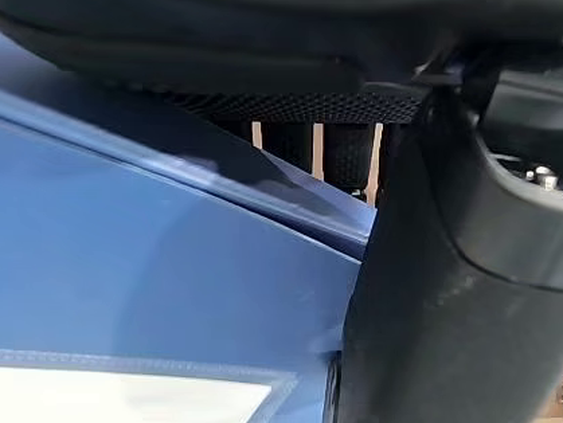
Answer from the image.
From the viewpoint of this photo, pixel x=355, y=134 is 13 centimeters away.
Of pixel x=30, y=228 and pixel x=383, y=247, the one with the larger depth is pixel x=30, y=228.
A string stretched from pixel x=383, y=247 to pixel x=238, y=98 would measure 5 centimeters.
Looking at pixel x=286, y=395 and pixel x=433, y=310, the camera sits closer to pixel x=433, y=310.
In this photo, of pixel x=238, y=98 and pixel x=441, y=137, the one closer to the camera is pixel x=441, y=137.
